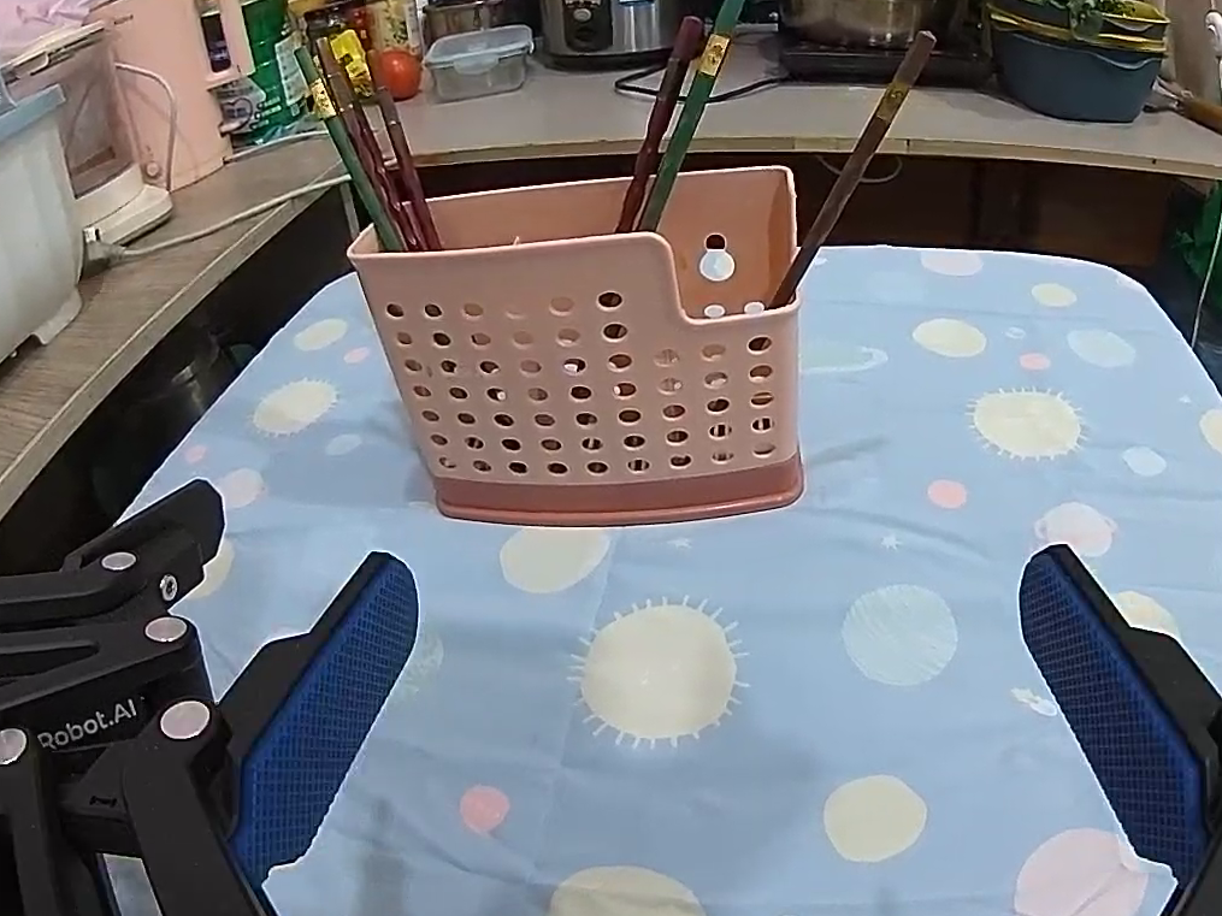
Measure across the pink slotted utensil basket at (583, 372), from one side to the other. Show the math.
Actual size ≈ 15.9 cm
Opposite edges: (567, 183), (599, 523)
Size in pixels = √((599 − 567)² + (523 − 183)²) = 342 px
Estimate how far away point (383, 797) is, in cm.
22.6
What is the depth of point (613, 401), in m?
0.31
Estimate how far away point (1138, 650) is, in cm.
7.9
